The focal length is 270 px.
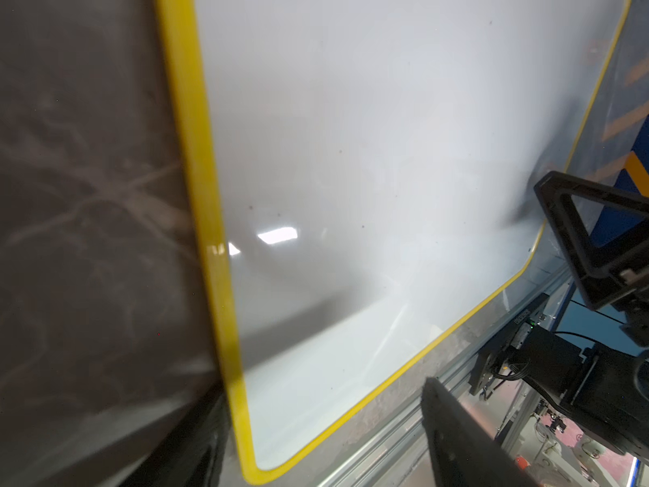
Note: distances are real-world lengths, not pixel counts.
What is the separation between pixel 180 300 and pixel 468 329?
236 millimetres

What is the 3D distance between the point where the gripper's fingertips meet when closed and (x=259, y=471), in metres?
0.057

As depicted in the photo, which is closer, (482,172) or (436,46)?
(436,46)

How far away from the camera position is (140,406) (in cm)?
7.2

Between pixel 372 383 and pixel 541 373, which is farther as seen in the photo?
pixel 541 373

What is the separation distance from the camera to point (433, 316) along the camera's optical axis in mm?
169

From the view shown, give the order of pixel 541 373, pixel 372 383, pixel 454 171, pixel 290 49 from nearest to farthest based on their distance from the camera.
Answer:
1. pixel 290 49
2. pixel 454 171
3. pixel 372 383
4. pixel 541 373

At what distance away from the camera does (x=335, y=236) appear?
0.285 feet

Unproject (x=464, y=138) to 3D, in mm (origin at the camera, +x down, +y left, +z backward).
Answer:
(-39, -55, -106)

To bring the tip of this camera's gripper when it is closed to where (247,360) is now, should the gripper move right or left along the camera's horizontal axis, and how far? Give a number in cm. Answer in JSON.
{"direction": "left", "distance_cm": 2.6}

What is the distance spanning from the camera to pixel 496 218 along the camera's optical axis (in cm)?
17.4

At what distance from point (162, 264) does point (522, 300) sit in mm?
395

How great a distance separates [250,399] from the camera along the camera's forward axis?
3.84 inches

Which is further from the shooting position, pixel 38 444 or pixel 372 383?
pixel 372 383

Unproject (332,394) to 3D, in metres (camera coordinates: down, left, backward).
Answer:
(0.067, -0.004, -0.132)

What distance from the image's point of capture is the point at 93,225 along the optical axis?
5.1 centimetres

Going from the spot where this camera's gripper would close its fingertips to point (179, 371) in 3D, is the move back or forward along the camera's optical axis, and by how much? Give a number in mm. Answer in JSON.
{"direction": "back", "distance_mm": 21}

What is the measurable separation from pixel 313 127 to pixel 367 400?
0.148 meters

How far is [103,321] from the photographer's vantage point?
2.31 inches

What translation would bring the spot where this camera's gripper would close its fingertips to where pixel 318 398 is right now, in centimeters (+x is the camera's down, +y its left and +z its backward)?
(1.7, 0.4, -2.9)

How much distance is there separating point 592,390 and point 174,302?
411 mm

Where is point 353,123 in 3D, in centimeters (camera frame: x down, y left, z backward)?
(-3.0, -0.8, -7.2)

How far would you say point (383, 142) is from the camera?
0.081 metres

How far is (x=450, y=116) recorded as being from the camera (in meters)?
0.096

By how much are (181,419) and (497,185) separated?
172 mm

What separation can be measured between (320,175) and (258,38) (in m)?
0.031

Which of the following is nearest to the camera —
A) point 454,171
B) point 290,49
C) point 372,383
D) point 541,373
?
point 290,49
